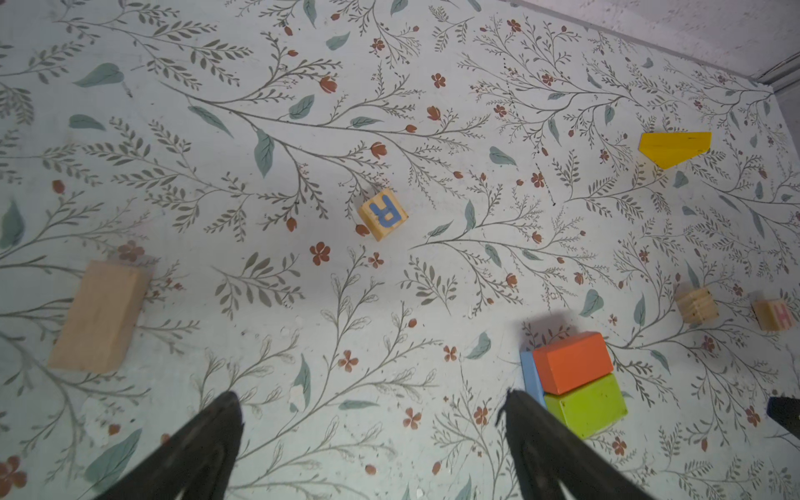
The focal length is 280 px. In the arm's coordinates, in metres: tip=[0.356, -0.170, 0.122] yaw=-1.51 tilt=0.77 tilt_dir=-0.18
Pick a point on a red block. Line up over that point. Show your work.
Red block: at (571, 361)
Where the gripper would land: (337, 368)
Gap right in the picture ~ 0.179 m
Gap up in the picture ~ 0.001 m
Picture right, in the arm's axes = (cos(yaw), sin(yaw)) = (cos(-1.51), sin(-1.51)) = (0.061, -0.998)
Picture up, in the arm's axes = (-sin(yaw), cos(yaw)) = (0.998, 0.061)
Move = gap right * picture right + gap up * picture up = 0.179 * (0.061, -0.998) + 0.001 * (0.998, 0.061) = (0.012, -0.179) m
Target = tip + move = (0.356, -0.170) + (0.012, -0.179) = (0.368, -0.349) m
Distance to move = sqrt(0.012**2 + (-0.179)**2) = 0.179 m
Lined up already (within 0.02 m)? 0.179 >= 0.02, so no
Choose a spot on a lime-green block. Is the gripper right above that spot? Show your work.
Lime-green block: at (586, 404)
Where the gripper would land: (337, 368)
Gap right in the picture ~ 0.188 m
Gap up in the picture ~ -0.027 m
Picture right, in the arm's axes = (cos(yaw), sin(yaw)) = (cos(-1.51), sin(-1.51)) = (0.061, -0.998)
Picture up, in the arm's axes = (-sin(yaw), cos(yaw)) = (0.998, 0.061)
Move = gap right * picture right + gap up * picture up = 0.188 * (0.061, -0.998) + (-0.027) * (0.998, 0.061) = (-0.015, -0.189) m
Target = tip + move = (0.356, -0.170) + (-0.015, -0.189) = (0.341, -0.359) m
Distance to move = sqrt((-0.015)**2 + (-0.189)**2) = 0.190 m
Lined up (within 0.02 m)? 0.190 >= 0.02, so no
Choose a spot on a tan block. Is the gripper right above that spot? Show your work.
Tan block: at (99, 316)
Where the gripper would land: (337, 368)
Gap right in the picture ~ -0.145 m
Gap up in the picture ~ 0.033 m
Picture right, in the arm's axes = (cos(yaw), sin(yaw)) = (cos(-1.51), sin(-1.51)) = (0.061, -0.998)
Picture up, in the arm's axes = (-sin(yaw), cos(yaw)) = (0.998, 0.061)
Move = gap right * picture right + gap up * picture up = -0.145 * (0.061, -0.998) + 0.033 * (0.998, 0.061) = (0.024, 0.147) m
Target = tip + move = (0.356, -0.170) + (0.024, 0.147) = (0.380, -0.023) m
Distance to move = sqrt(0.024**2 + 0.147**2) = 0.149 m
Lined up (within 0.02 m)? 0.149 >= 0.02, so no
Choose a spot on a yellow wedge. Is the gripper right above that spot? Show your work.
Yellow wedge: at (673, 147)
Where the gripper would land: (337, 368)
Gap right in the picture ~ 0.382 m
Gap up in the picture ~ 0.215 m
Picture right, in the arm's axes = (cos(yaw), sin(yaw)) = (cos(-1.51), sin(-1.51)) = (0.061, -0.998)
Picture up, in the arm's axes = (-sin(yaw), cos(yaw)) = (0.998, 0.061)
Move = gap right * picture right + gap up * picture up = 0.382 * (0.061, -0.998) + 0.215 * (0.998, 0.061) = (0.238, -0.368) m
Target = tip + move = (0.356, -0.170) + (0.238, -0.368) = (0.594, -0.538) m
Distance to move = sqrt(0.238**2 + (-0.368)**2) = 0.438 m
Lined up (within 0.02 m)? 0.438 >= 0.02, so no
